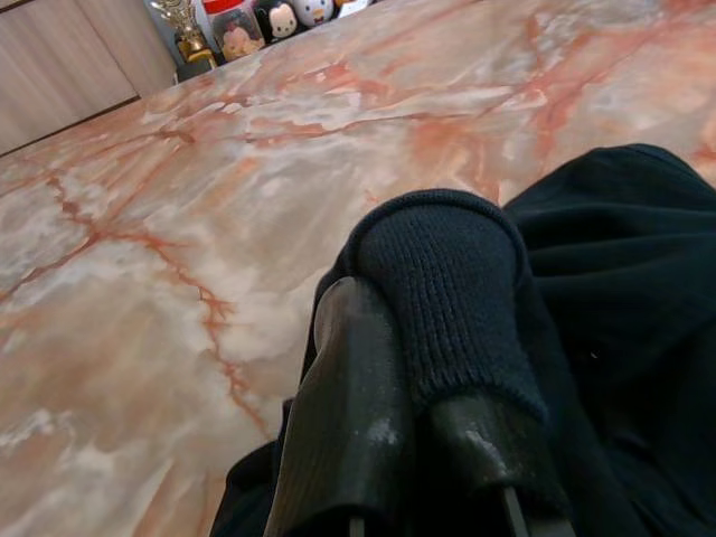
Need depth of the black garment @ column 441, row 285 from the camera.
7.1 cm
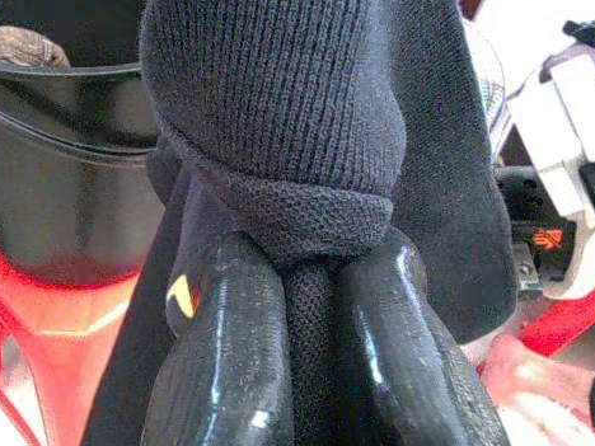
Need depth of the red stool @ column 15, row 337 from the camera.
55.6 cm
